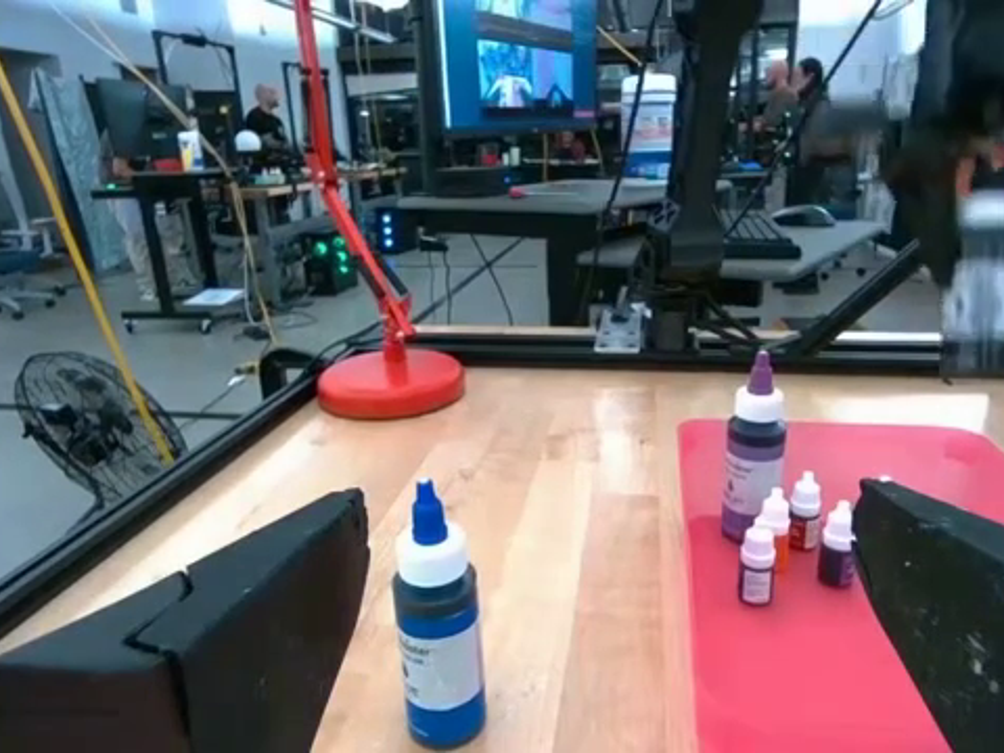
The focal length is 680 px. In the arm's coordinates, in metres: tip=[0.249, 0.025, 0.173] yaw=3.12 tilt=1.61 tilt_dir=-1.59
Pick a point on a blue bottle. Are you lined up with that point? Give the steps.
Blue bottle: at (438, 576)
Where the gripper would land if it went straight down: below the image
Gap right in the image ≈ -0.054 m
Gap up in the image ≈ 0.131 m
Image right, in the arm's axes = (cos(yaw), sin(yaw)) = (cos(3.12), sin(3.12)) = (-1.000, 0.022)
Image up, in the arm's axes = (-sin(yaw), cos(yaw)) = (-0.022, -1.000)
Move = gap right × image right + gap up × image up = -0.054 × (-1.000, 0.022) + 0.131 × (-0.022, -1.000) = (0.051, -0.132) m
Goal = tip + move = (0.249, 0.025) + (0.051, -0.132) = (0.300, -0.107) m
Distance to move = √(0.051² + (-0.132)²) = 0.142 m
Lined up (within 0.02 m)? 0.142 ≥ 0.02, so no
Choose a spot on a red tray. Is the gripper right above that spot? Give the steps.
Red tray: at (804, 689)
Where the gripper would land if it went straight down: below the image
Gap right in the image ≈ 0.110 m
Gap up in the image ≈ 0.162 m
Image right, in the arm's axes = (cos(yaw), sin(yaw)) = (cos(3.12), sin(3.12)) = (-1.000, 0.022)
Image up, in the arm's axes = (-sin(yaw), cos(yaw)) = (-0.022, -1.000)
Move = gap right × image right + gap up × image up = 0.110 × (-1.000, 0.022) + 0.162 × (-0.022, -1.000) = (-0.114, -0.160) m
Goal = tip + move = (0.249, 0.025) + (-0.114, -0.160) = (0.135, -0.135) m
Distance to move = √((-0.114)² + (-0.160)²) = 0.196 m
Lined up (within 0.02 m)? 0.196 ≥ 0.02, so no
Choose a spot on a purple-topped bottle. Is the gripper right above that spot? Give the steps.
Purple-topped bottle: at (754, 461)
Where the gripper would land if it went straight down: below the image
Gap right in the image ≈ 0.114 m
Gap up in the image ≈ 0.278 m
Image right, in the arm's axes = (cos(yaw), sin(yaw)) = (cos(3.12), sin(3.12)) = (-1.000, 0.022)
Image up, in the arm's axes = (-sin(yaw), cos(yaw)) = (-0.022, -1.000)
Move = gap right × image right + gap up × image up = 0.114 × (-1.000, 0.022) + 0.278 × (-0.022, -1.000) = (-0.120, -0.275) m
Goal = tip + move = (0.249, 0.025) + (-0.120, -0.275) = (0.129, -0.250) m
Distance to move = √((-0.120)² + (-0.275)²) = 0.300 m
Lined up (within 0.02 m)? 0.300 ≥ 0.02, so no
